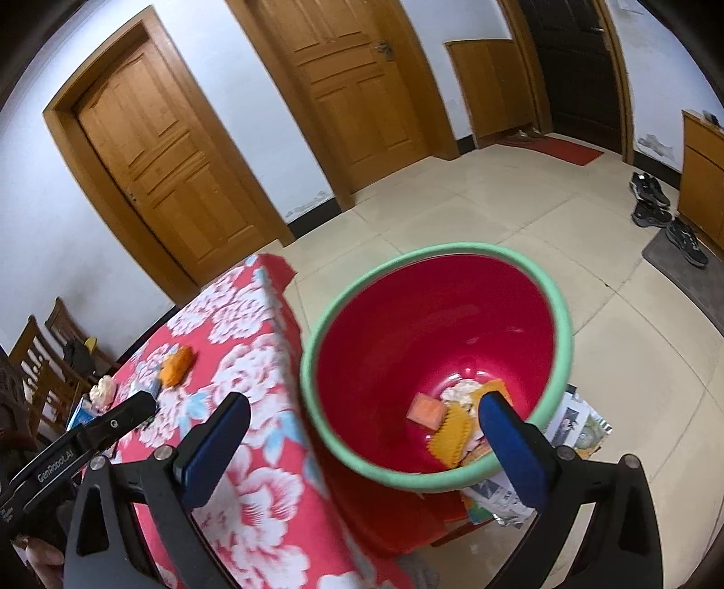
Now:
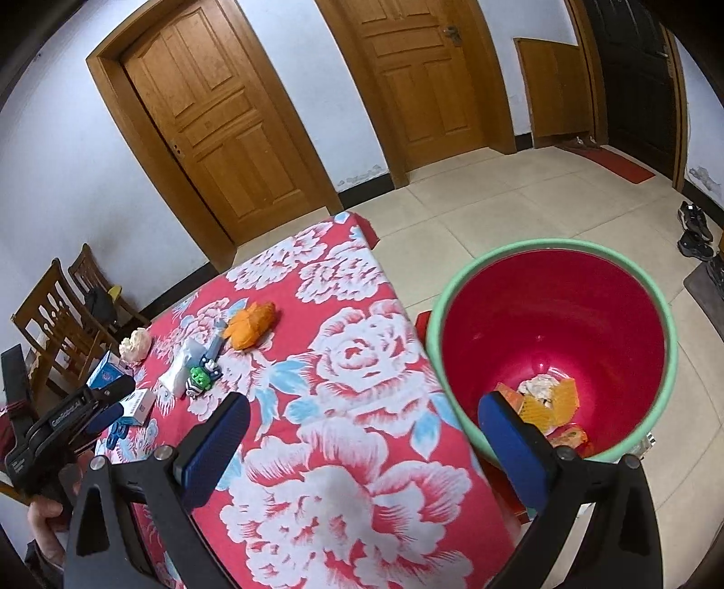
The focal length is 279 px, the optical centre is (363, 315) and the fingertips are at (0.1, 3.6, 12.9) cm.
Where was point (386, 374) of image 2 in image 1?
[254, 398]
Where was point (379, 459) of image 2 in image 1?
[244, 466]
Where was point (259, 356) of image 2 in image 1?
[182, 391]
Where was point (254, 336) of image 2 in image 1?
[177, 375]
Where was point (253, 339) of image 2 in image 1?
[177, 378]
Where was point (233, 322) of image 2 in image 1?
[165, 365]
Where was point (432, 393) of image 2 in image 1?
[281, 411]
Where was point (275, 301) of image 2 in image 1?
[194, 344]
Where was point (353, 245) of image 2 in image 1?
[252, 286]
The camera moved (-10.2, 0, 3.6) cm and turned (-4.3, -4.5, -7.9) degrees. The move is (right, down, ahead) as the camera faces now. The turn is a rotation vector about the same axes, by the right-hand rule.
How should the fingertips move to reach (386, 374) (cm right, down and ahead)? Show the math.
Match in image 1: (254, 398)
Lens distortion: too large to triangulate
Estimated depth ≈ 19.9 cm
Right of the camera = (x − centre x) × depth / focal length = (386 − 363) × 19.9 / 279 = 1.6 cm
Down from the camera = (y − centre y) × depth / focal length = (374 − 315) × 19.9 / 279 = 4.2 cm
Offset = (right, down, depth) − fingertips = (1.6, 4.2, 19.9) − (0.1, 3.6, 12.9) = (1.5, 0.6, 7.0) cm
Between the fingers? no
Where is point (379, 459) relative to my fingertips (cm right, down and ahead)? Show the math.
Match in image 1: (244, 466)
Lens distortion: too large to triangulate
Estimated depth ≈ 15.9 cm
Right of the camera ≈ 1.0 cm
Down from the camera ≈ 9.1 cm
Offset = (right, down, depth) − fingertips = (1.0, 9.1, 15.9) − (0.1, 3.6, 12.9) = (0.9, 5.5, 3.0) cm
Between the fingers? no
